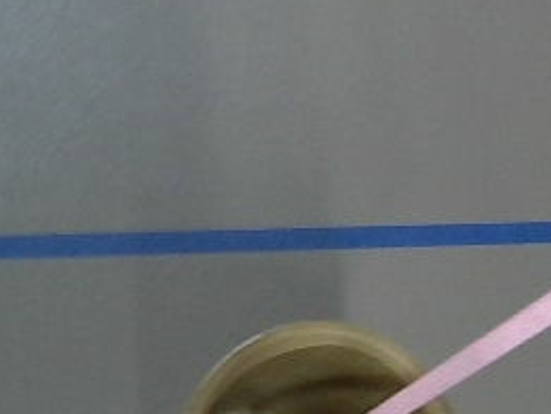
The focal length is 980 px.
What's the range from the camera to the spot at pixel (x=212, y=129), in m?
About 0.434 metres

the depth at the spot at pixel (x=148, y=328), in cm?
About 40.0 centimetres

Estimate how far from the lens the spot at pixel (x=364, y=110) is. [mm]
About 453 millimetres

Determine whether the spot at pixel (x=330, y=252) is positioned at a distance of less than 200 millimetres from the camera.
No

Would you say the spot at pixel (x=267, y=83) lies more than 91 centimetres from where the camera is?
No

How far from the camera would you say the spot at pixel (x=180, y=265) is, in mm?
About 411 millimetres

